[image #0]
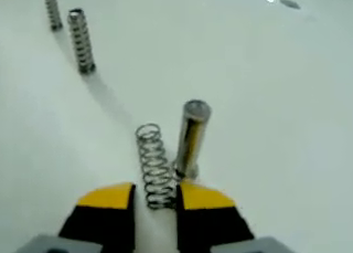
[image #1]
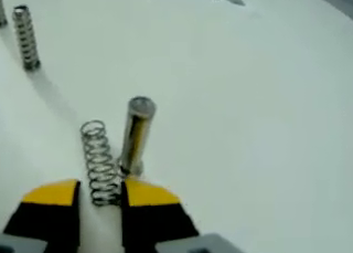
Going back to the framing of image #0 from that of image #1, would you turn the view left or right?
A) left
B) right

A)

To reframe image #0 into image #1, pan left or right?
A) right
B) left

A)

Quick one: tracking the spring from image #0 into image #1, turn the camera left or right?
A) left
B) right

A)

